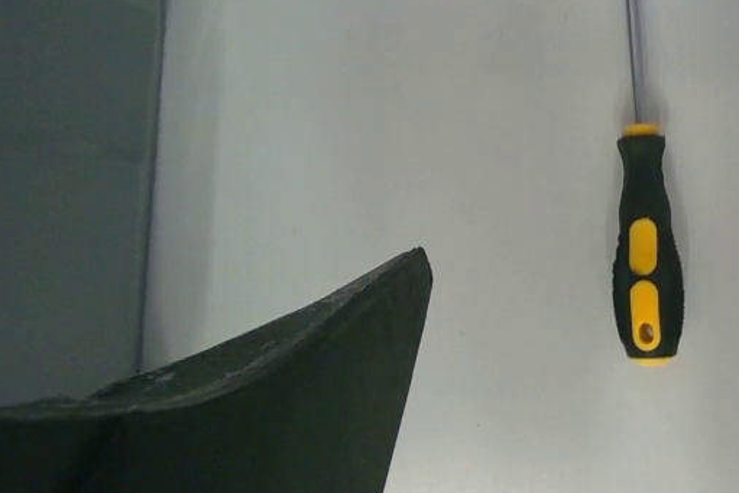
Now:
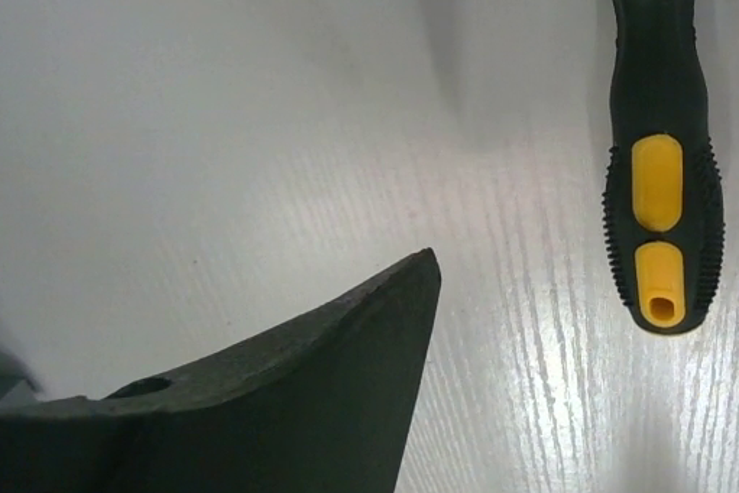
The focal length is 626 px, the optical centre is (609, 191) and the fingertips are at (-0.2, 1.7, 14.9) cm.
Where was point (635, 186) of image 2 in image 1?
[631, 249]
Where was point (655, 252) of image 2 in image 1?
[642, 288]
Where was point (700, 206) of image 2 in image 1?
[668, 264]
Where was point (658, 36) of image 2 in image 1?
[644, 170]
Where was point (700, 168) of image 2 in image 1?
[667, 242]
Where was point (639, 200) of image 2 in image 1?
[633, 256]
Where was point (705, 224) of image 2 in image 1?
[672, 278]
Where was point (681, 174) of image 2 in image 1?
[656, 241]
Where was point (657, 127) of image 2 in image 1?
[643, 214]
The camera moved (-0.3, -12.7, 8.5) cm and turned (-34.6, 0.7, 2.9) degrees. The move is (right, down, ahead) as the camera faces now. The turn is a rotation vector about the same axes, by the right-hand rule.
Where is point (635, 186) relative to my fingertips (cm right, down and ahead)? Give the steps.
In image 1: (631, 249)
Lens distortion: small
Without the rotation = (631, 249) rotated by (34.6, -0.7, -2.9) degrees = (618, -161)
Shift in y = -161 - 186 = -347 px
Pixels from centre = -161 - 191 = -352 px
Depth = (focal length · move down - pixels from centre · move ahead) / shift = (626 · (-12.7) - (-352) · 8.5) / (-347) = (-7950.2 - (-2992)) / (-347) = -4958.2 / (-347) = 14.3 cm
Right of the camera = (x - centre x) · depth / focal length = (635 - 609) · 14.3 / 626 = 0.6 cm
Down from the camera = (y - centre y) · depth / focal length = (186 - 191) · 14.3 / 626 = -0.1 cm
Offset = (right, down, depth) - fingertips = (0.6, -0.1, 14.3) - (-0.2, 1.7, 14.9) = (0.8, -1.8, -0.6) cm
If I closed now, would that point be between the fingertips? maybe
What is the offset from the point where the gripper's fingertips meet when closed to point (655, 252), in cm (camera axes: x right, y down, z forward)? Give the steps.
In image 1: (642, 288)
Lens distortion: small
Without the rotation = (642, 288) rotated by (34.6, -0.7, -2.9) degrees = (632, -113)
Shift in y = -113 - 252 = -365 px
Pixels from centre = -113 - 191 = -304 px
Depth = (focal length · move down - pixels from centre · move ahead) / shift = (626 · (-12.7) - (-304) · 8.5) / (-365) = (-7950.2 - (-2584)) / (-365) = -5366.2 / (-365) = 14.7 cm
Right of the camera = (x - centre x) · depth / focal length = (655 - 609) · 14.7 / 626 = 1.1 cm
Down from the camera = (y - centre y) · depth / focal length = (252 - 191) · 14.7 / 626 = 1.4 cm
Offset = (right, down, depth) - fingertips = (1.1, 1.4, 14.7) - (-0.2, 1.7, 14.9) = (1.3, -0.3, -0.2) cm
If I closed now, would that point be between the fingertips? yes
